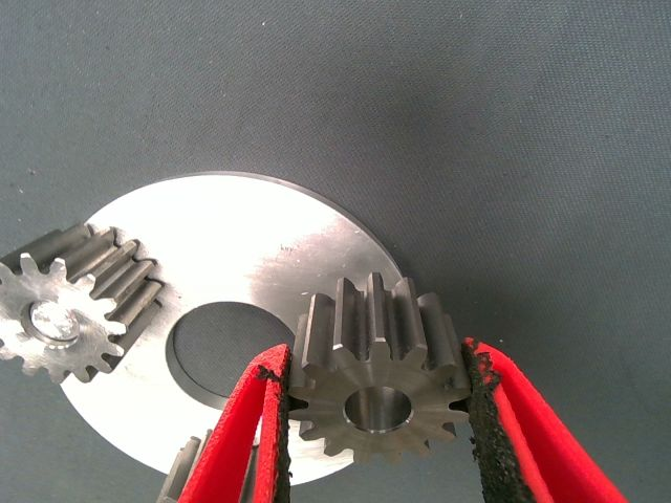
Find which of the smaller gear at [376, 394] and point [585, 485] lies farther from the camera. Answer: Farther: the smaller gear at [376, 394]
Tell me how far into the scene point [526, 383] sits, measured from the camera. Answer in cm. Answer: Roughly 7.4 centimetres.
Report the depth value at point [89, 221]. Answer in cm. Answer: 12.8 centimetres or so.
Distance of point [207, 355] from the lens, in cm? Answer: Approximately 15.5 centimetres.
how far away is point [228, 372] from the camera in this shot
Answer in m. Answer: 0.157 metres from the camera.
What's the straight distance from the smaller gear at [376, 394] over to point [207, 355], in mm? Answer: Best guess: 85 millimetres.
